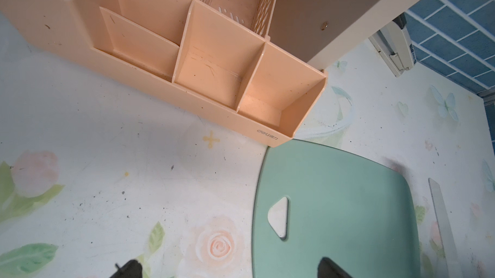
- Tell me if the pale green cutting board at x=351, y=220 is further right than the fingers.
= Yes.
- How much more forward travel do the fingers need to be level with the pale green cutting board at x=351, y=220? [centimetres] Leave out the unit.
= 17
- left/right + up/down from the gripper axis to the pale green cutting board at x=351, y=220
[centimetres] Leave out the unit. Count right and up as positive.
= [21, -15]
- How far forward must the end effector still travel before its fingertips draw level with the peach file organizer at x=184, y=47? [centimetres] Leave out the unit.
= 17
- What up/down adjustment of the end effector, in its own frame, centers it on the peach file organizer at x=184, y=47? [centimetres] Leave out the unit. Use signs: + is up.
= 10
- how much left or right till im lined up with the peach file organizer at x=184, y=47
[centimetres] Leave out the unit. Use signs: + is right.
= -5
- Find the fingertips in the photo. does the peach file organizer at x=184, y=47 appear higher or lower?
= Higher.
